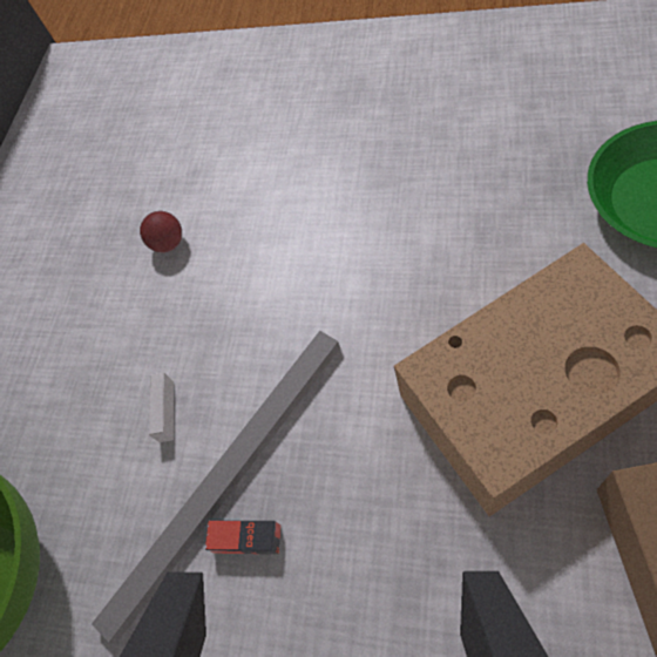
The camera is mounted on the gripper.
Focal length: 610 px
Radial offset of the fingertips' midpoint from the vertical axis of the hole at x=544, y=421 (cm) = 15.3
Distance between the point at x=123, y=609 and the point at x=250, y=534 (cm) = 10.5
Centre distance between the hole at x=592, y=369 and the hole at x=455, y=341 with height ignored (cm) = 9.1
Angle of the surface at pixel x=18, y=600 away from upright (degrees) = 8
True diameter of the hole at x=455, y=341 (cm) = 1.0
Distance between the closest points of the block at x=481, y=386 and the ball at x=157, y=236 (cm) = 26.0
